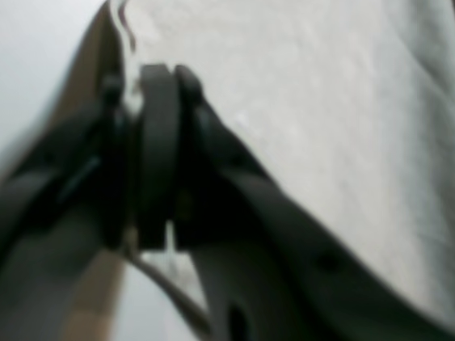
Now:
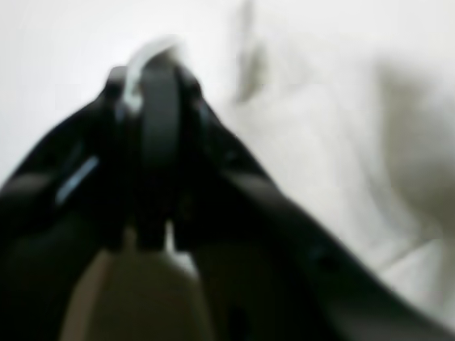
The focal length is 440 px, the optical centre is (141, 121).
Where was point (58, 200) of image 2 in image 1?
on the gripper
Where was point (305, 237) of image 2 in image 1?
on the gripper
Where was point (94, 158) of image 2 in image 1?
on the gripper
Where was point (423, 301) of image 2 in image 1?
out of view
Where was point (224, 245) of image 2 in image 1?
on the gripper
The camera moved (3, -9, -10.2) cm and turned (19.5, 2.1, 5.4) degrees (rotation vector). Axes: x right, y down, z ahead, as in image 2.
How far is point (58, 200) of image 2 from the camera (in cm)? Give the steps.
Match in image 1: it moves with the camera, so can't triangulate
Estimated depth ≈ 7.7 cm
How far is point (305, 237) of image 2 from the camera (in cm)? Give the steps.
Match in image 1: it moves with the camera, so can't triangulate
Estimated depth ≈ 6.6 cm
